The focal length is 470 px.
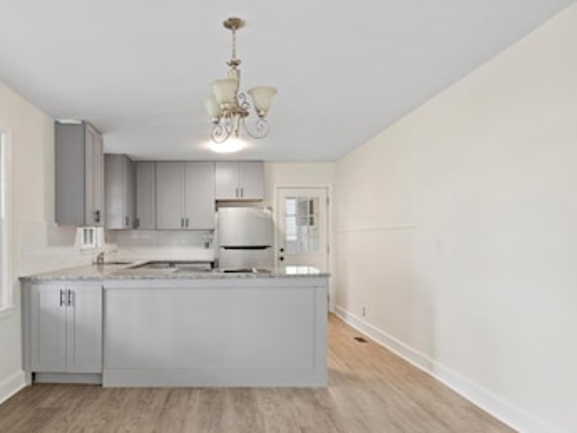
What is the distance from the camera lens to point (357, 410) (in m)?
3.18

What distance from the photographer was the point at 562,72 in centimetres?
270

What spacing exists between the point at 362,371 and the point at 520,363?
1419mm

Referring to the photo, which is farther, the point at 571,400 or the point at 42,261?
the point at 42,261

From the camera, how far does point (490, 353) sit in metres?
3.24

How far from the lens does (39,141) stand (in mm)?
3791

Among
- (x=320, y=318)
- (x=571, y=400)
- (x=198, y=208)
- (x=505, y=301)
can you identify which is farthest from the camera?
(x=198, y=208)

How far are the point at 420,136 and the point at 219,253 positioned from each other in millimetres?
3013

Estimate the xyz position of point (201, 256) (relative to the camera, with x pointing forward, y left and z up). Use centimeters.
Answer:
(663, 128, -58)

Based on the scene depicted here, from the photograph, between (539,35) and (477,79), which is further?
(477,79)

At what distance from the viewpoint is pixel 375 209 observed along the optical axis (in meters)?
5.42

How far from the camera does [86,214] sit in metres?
4.10

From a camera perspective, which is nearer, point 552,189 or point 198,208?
point 552,189

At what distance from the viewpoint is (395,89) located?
381 cm

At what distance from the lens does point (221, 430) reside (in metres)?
2.72

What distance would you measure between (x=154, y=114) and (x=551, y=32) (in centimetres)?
289

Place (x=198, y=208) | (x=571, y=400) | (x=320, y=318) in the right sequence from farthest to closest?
(x=198, y=208)
(x=320, y=318)
(x=571, y=400)

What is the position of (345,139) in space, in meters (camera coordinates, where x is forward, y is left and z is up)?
(5.56, -0.59, 0.86)

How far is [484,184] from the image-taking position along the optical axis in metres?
3.37

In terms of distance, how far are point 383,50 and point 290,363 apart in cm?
228

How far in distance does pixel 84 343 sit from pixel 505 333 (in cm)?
293

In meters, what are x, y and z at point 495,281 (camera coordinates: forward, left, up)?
(3.21, -1.27, -0.42)

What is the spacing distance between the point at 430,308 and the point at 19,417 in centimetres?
321
